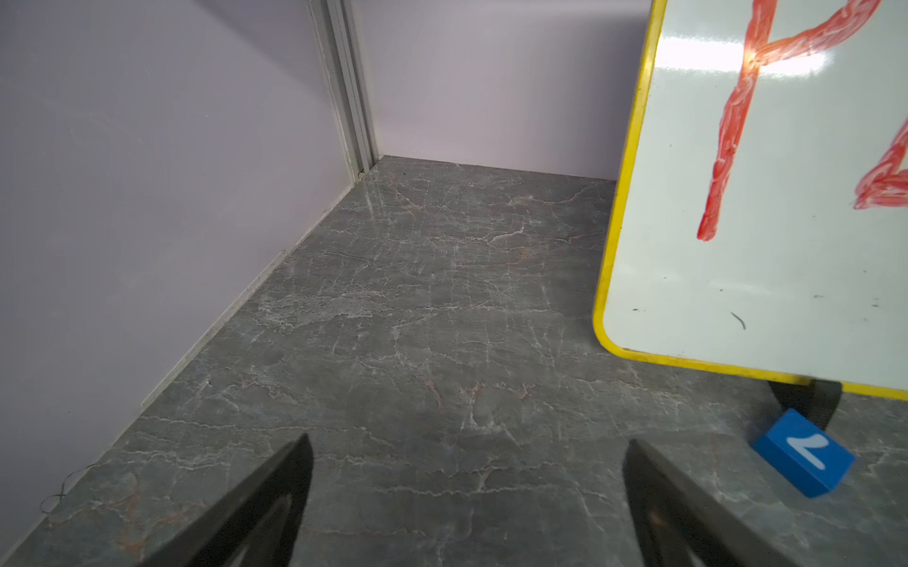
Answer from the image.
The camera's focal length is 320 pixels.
(1) Sideways move to line up with the blue cube, please.
1) 6.7 in to the right
2) 6.7 in to the left
Solution: 1) 6.7 in to the right
(2) How much more forward travel do the fingers need to be level with the blue cube?
1) 1.0 in
2) 1.7 in
Solution: 2) 1.7 in
